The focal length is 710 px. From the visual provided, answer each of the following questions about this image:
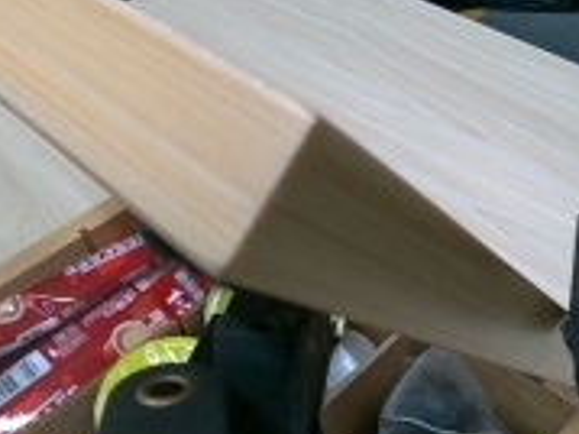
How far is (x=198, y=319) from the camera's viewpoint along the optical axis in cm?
28.0

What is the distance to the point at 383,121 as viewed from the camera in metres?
0.472

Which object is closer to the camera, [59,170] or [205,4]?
[59,170]

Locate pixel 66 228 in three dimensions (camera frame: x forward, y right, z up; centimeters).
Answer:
(32.5, -9.6, -0.5)

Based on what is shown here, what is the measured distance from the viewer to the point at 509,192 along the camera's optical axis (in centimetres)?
41.1

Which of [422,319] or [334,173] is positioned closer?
[334,173]

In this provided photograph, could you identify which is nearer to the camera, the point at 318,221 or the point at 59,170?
the point at 318,221

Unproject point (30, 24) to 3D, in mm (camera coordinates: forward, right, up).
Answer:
(66, -23, 17)

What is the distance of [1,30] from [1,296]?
0.259m

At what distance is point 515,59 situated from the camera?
509mm

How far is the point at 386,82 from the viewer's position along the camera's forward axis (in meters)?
0.504

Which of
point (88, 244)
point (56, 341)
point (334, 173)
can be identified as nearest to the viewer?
point (334, 173)

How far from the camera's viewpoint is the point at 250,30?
1.883 feet

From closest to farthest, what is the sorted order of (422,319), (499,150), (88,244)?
(422,319) < (88,244) < (499,150)

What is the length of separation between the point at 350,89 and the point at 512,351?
42.0cm

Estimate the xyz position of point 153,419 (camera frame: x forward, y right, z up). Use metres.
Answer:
(0.067, -0.012, -0.019)

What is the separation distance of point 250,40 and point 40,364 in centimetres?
35.0

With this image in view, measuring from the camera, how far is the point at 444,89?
0.492m

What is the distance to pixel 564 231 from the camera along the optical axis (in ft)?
1.257

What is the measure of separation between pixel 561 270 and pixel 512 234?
0.036 metres

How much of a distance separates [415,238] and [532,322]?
0.043 metres

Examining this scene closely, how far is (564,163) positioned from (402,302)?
0.390 m

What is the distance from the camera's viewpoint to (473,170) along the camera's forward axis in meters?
0.428
